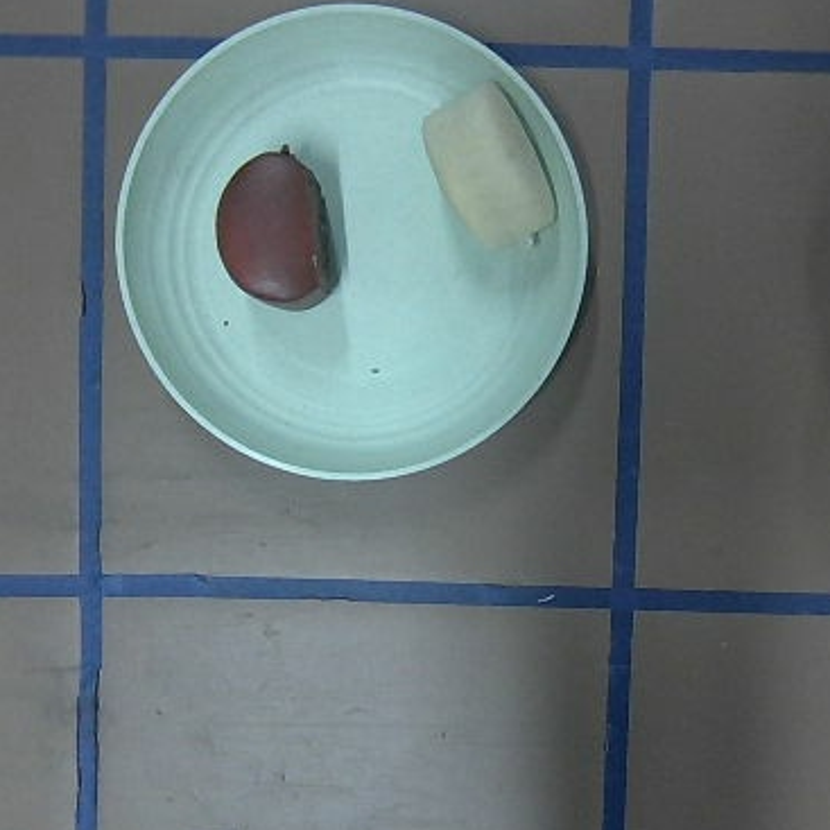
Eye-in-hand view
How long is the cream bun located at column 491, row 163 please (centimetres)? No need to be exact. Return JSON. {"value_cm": 7}
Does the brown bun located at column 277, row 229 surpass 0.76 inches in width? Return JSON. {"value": true}
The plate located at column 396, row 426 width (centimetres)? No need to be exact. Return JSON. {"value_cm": 20}
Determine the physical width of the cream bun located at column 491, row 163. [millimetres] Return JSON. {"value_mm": 42}
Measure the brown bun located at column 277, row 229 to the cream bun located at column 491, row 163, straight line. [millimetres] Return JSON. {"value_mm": 91}
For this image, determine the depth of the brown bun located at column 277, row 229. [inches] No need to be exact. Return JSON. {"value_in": 17}
